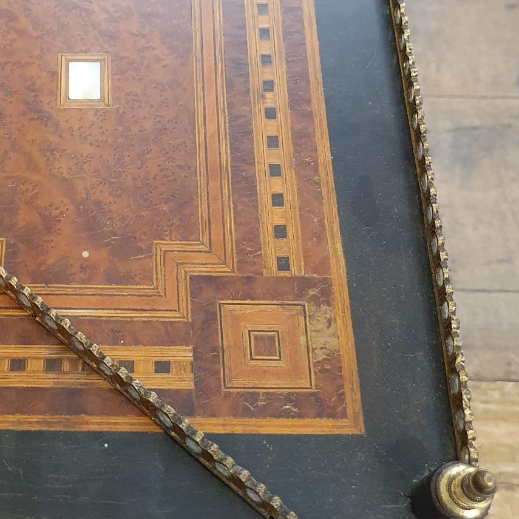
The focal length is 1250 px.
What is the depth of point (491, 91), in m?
1.089
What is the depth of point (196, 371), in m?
0.672
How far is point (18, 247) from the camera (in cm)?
70.4
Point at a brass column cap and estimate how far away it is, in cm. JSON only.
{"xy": [463, 492], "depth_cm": 61.7}
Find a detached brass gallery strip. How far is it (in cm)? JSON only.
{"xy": [101, 361], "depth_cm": 66.5}
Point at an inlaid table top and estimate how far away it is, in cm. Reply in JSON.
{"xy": [88, 172], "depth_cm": 72.6}
